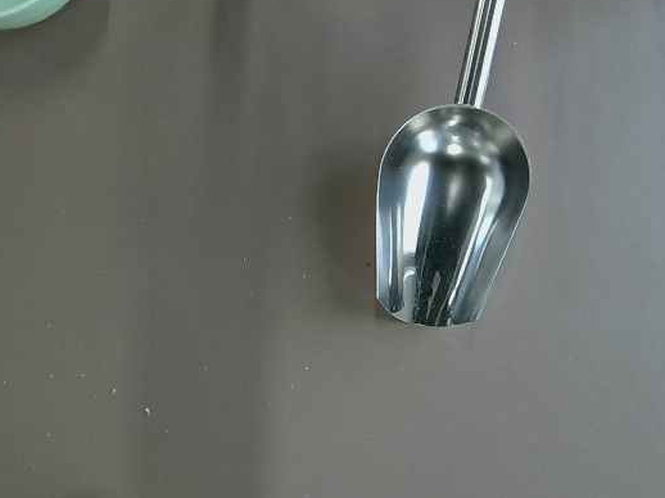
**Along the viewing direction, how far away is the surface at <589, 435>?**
Around 40.2 centimeters.

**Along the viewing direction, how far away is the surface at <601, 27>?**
Around 41.9 centimeters.

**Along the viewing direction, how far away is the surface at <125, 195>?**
Around 42.2 centimeters.

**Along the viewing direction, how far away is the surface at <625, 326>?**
Around 40.5 centimeters.

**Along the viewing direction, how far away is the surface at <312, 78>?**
Around 42.4 centimeters.

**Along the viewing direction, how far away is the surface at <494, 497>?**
Around 40.1 centimeters.

